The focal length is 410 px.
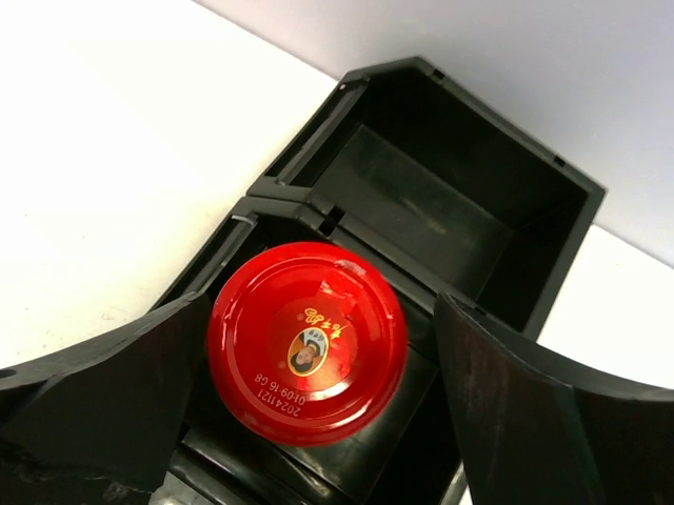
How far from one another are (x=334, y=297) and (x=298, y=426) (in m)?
0.040

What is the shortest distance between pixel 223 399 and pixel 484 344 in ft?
0.245

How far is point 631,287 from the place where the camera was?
32.9 cm

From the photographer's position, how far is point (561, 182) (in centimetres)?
25.0

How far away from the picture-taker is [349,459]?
25.4 cm

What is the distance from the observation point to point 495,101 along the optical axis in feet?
0.920

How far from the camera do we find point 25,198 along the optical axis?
259 mm

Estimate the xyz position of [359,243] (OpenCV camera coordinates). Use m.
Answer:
(0.011, -0.008, 0.210)

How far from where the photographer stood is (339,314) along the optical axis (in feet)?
0.424

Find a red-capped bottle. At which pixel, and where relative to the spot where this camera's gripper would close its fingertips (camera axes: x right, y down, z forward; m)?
(306, 342), offset (-0.003, 0.009, -0.024)

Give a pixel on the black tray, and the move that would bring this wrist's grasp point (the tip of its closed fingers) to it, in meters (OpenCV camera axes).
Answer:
(462,211), offset (0.102, -0.052, 0.165)

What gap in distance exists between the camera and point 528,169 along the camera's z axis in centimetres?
25.8

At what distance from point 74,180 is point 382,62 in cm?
22.6

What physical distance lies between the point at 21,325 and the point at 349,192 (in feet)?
0.730

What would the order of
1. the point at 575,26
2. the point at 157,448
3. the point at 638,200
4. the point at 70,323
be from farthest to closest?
the point at 638,200, the point at 70,323, the point at 575,26, the point at 157,448

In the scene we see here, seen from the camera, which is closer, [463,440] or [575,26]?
[463,440]

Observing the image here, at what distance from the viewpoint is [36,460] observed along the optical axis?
66mm

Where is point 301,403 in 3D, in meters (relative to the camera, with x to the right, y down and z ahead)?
(-0.011, 0.043, 0.121)

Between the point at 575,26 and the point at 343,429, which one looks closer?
the point at 343,429
